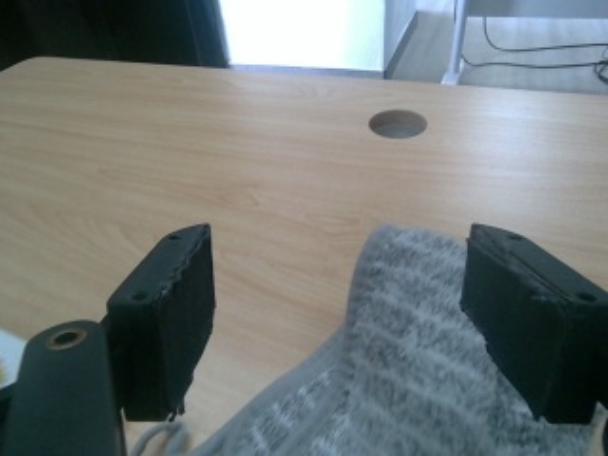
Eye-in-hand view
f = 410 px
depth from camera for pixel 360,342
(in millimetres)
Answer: 163 millimetres
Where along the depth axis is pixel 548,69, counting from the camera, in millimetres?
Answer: 1636 millimetres
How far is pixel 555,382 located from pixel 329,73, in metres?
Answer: 1.850 metres
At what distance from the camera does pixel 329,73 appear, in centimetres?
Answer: 178.1 centimetres
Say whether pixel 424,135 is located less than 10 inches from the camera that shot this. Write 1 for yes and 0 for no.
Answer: 0
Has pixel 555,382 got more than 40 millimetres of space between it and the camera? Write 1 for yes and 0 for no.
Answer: 1
